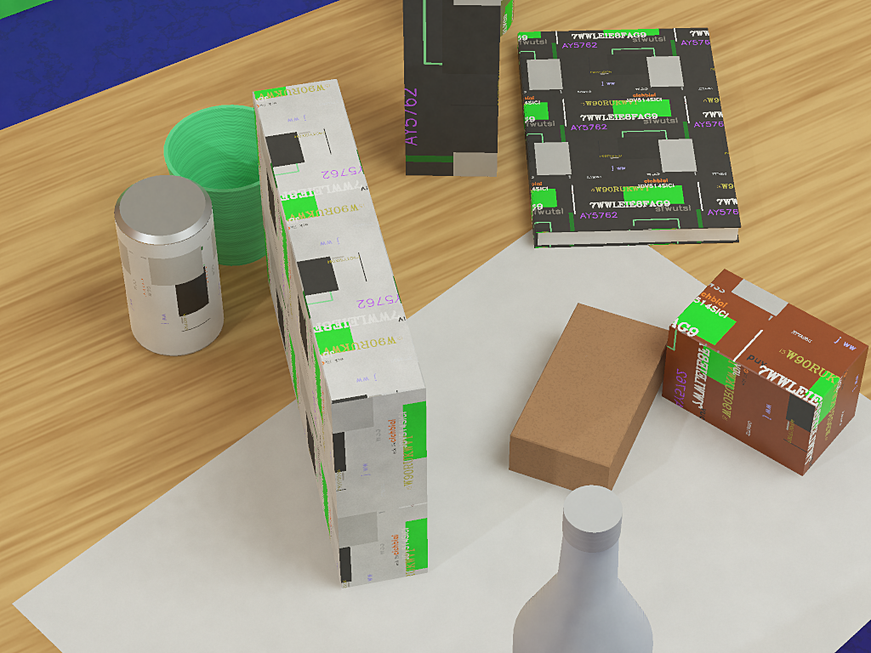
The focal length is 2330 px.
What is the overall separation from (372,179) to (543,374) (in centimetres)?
26.0

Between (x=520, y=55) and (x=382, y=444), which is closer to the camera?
(x=382, y=444)

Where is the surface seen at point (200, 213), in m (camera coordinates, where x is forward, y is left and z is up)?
(1.567, 0.158, 0.076)

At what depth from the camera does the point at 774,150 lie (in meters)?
1.781

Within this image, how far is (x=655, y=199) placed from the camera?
172.2cm

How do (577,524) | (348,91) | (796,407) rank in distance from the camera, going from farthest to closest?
(348,91), (796,407), (577,524)

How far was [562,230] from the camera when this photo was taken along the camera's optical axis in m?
1.701

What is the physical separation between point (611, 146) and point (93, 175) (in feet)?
1.291

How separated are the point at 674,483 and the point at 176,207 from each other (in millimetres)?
384

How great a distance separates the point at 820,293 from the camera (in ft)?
5.517

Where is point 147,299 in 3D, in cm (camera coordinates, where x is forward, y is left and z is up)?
(159.8, 19.8, 1.8)

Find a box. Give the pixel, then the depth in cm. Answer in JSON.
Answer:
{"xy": [763, 371], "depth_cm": 153.4}

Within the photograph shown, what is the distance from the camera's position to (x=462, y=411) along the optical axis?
1609 mm

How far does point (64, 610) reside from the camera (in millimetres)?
1499

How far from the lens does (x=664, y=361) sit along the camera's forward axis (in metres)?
1.610

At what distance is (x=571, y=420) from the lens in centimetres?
155.4

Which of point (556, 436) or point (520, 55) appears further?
point (520, 55)

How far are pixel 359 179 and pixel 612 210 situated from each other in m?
0.284
